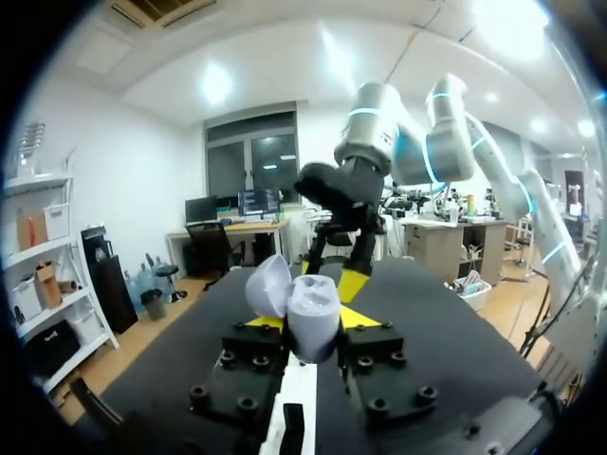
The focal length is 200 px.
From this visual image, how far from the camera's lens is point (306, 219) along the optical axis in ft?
7.57

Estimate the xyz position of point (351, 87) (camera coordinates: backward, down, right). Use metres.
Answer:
(-2.193, -1.988, 0.541)

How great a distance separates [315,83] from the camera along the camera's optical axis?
2.09m

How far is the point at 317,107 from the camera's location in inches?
103.32

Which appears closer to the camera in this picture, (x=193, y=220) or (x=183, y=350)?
(x=183, y=350)

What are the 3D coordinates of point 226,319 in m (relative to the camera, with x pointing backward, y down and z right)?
(-0.380, 0.194, -0.189)

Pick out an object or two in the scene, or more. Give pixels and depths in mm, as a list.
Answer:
- case (313, 313): 83 mm

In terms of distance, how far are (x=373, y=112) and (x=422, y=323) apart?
1.252 feet

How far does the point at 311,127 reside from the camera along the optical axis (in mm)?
2698

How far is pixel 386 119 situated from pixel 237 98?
2803mm

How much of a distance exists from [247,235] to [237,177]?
3.729 ft

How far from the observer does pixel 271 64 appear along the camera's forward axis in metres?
1.56

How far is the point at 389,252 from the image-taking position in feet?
7.27

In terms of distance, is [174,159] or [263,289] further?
[174,159]

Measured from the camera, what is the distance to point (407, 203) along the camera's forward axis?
5.392 feet

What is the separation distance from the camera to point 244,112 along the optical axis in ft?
8.78

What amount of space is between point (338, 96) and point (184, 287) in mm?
3476

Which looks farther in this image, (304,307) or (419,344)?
(419,344)
